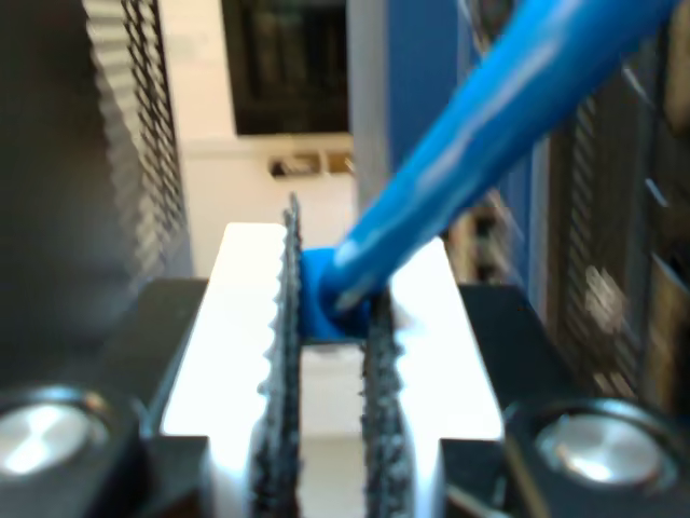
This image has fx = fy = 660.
the surface at [61, 360]/the surface at [595, 165] farther from lens: The surface at [61, 360]
the surface at [58, 159] camera depth: 341 millimetres
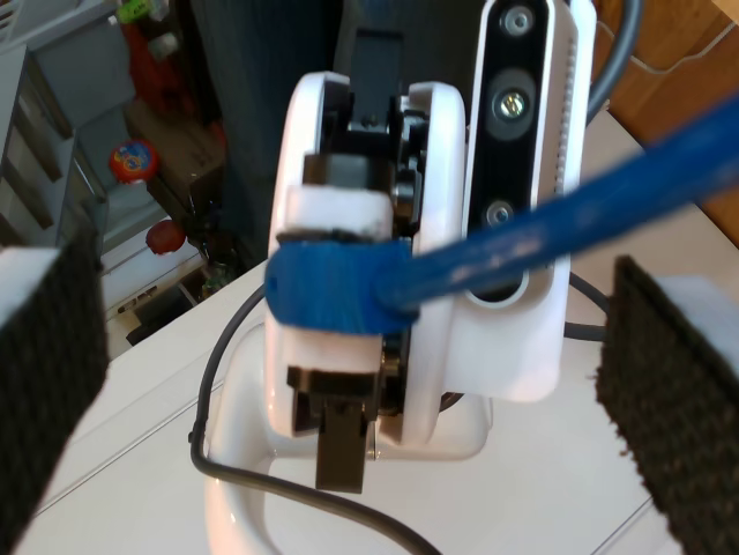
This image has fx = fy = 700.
the surface at [612, 133] camera depth: 1885 millimetres
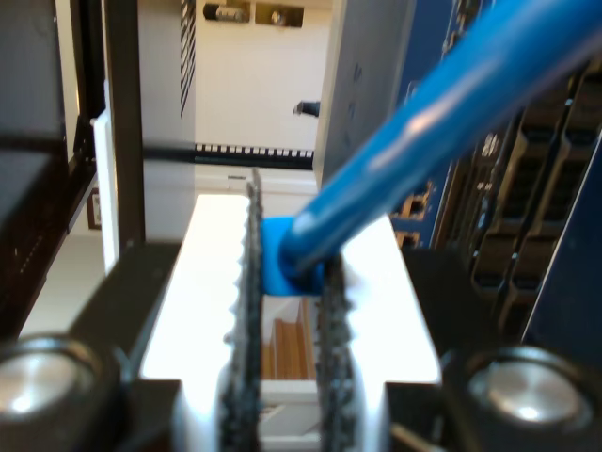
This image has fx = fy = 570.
the surface at [356, 131] camera depth: 460 millimetres
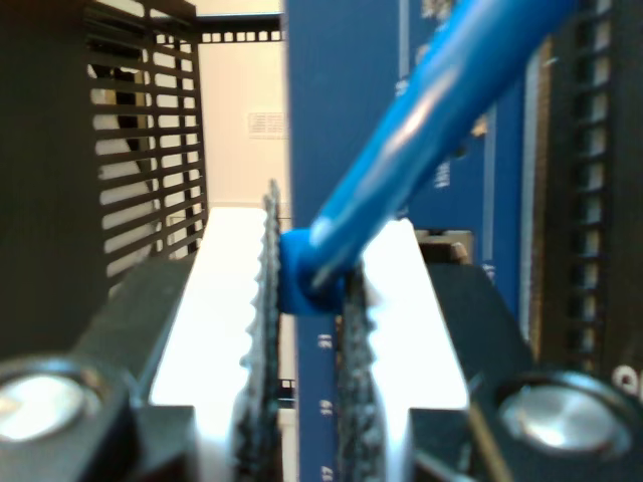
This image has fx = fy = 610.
the surface at [49, 126] camera depth: 299 millimetres
